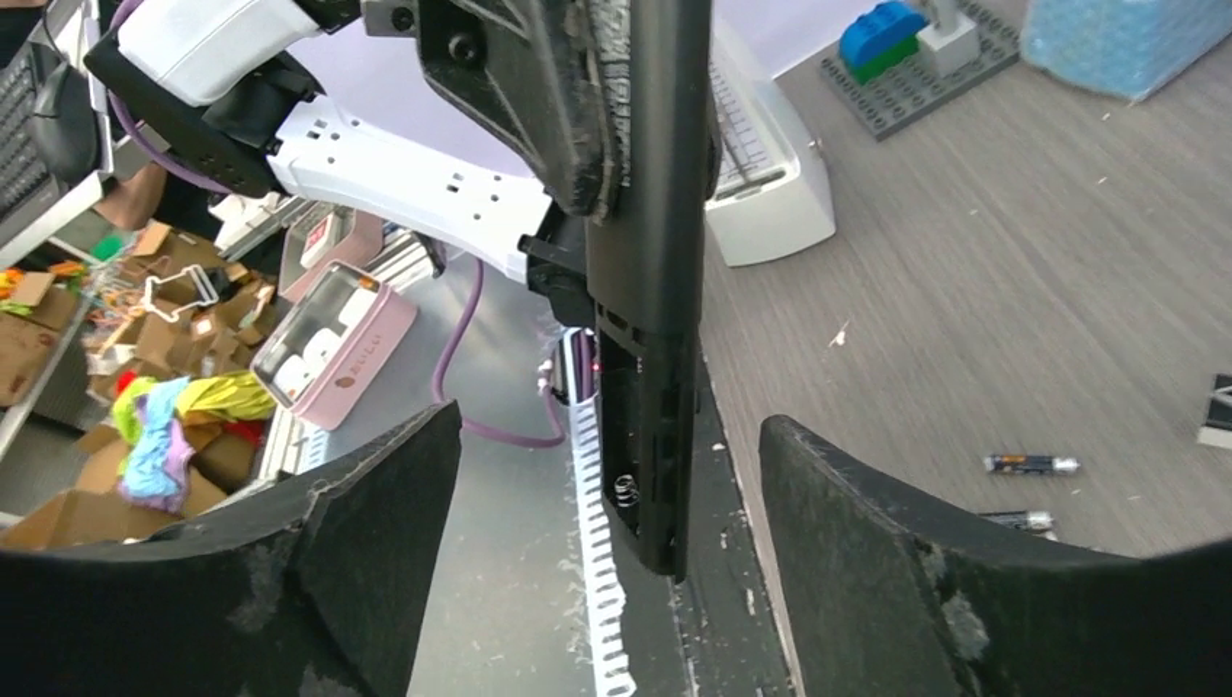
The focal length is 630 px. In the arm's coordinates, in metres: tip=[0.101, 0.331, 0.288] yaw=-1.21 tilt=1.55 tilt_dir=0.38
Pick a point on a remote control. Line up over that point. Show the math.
Remote control: pixel (650, 363)
Spot straight below the gripper: (606, 421)
Offset right in the picture ≈ 0.024 m
Offset up in the picture ≈ -0.005 m (as if seen from straight overhead; perspective puts the point's pixel above the landing spot)
Picture right, in the arm's axes = (cos(yaw), sin(yaw)) = (cos(-1.21), sin(-1.21)) = (0.353, -0.936)
Picture up, in the arm's axes = (-sin(yaw), cos(yaw)) = (0.936, 0.353)
Move = offset right · picture right + offset up · picture up = 0.024 · (0.353, -0.936) + (-0.005) · (0.936, 0.353) = (0.004, -0.024) m
Goal = tip + move = (0.101, 0.331) + (0.004, -0.024) = (0.105, 0.307) m
Length of the move = √(0.004² + (-0.024)²) = 0.024 m
Lined up to begin with (within 0.02 m)? 0.024 ≥ 0.02, so no
